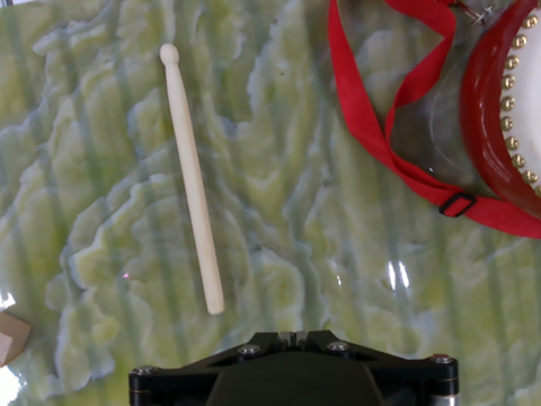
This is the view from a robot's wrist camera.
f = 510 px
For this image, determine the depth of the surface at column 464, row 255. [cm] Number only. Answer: 43.4
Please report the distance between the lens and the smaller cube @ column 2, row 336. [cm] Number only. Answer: 43.6
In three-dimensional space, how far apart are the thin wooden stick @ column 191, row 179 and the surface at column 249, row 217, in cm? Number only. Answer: 5.9
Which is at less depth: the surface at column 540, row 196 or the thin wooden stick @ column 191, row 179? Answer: surface at column 540, row 196
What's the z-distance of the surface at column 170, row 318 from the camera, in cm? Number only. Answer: 45.8
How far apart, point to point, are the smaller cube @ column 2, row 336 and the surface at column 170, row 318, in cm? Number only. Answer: 13.6
